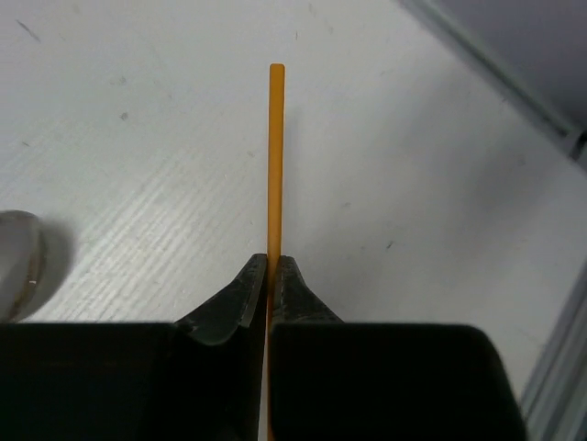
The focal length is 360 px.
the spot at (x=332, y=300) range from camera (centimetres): 21.2
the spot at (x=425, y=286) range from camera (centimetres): 22.8
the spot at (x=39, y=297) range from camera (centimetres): 17.8
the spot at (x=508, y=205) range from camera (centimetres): 25.3
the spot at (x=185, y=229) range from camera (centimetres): 20.0
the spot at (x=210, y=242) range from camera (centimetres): 20.2
